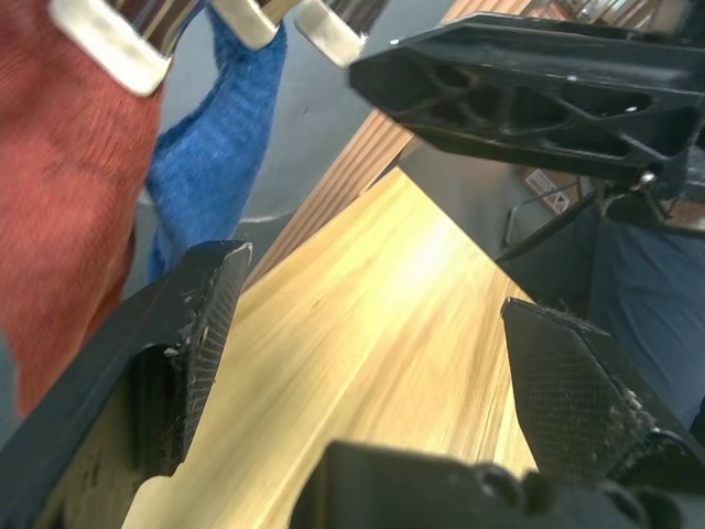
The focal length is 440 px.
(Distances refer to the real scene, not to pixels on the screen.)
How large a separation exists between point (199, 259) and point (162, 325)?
0.061 ft

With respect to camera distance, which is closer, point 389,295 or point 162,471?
point 162,471

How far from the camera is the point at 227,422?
0.838ft

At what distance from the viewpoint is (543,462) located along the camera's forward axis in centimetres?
8.0

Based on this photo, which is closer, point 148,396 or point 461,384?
point 148,396

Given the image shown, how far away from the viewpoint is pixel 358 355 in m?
0.325

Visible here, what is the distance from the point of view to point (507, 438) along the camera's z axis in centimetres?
33.0

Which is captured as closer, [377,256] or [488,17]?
[488,17]

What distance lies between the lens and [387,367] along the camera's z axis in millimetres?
328

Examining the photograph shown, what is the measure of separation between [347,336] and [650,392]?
10.82 inches

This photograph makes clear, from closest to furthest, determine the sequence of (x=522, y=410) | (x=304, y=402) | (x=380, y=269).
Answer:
(x=522, y=410), (x=304, y=402), (x=380, y=269)

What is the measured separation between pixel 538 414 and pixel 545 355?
12 mm

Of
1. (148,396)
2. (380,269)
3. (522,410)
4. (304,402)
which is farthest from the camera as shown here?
(380,269)

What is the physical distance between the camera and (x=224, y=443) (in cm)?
24.8

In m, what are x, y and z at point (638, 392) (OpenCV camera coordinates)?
(0.041, 0.018, 0.063)

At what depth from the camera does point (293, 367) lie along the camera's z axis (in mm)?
297

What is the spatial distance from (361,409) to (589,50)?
0.838ft

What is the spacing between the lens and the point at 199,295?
0.068 meters

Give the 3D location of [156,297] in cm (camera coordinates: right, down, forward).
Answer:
(-3.1, 0.5, 6.7)

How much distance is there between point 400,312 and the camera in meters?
0.368

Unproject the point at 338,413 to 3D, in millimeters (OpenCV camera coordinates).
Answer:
(-12, 97, 290)

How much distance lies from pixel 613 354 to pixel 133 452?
7.5cm

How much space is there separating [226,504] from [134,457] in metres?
0.196
